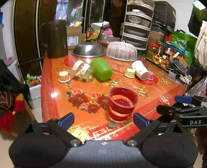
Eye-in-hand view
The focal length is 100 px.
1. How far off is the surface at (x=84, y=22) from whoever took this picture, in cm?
The surface at (x=84, y=22) sits about 103.2 centimeters away.
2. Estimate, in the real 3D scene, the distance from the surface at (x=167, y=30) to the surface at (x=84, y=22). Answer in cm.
Approximately 108.4 centimeters.
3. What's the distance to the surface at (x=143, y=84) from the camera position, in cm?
That's 40.4 centimeters.
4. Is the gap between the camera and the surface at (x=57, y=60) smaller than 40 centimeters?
no
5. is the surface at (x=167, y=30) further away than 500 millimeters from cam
yes
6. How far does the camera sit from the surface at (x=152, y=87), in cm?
39.9 centimeters.
